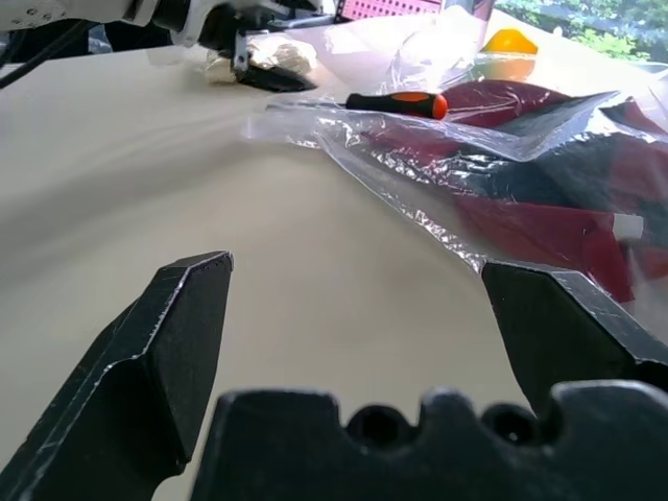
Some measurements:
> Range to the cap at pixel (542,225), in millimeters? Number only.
248
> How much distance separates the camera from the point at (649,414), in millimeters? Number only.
48
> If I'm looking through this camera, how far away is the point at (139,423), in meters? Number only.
0.061
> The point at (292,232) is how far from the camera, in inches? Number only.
11.4
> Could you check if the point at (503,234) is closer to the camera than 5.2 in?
No.
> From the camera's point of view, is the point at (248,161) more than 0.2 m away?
Yes.
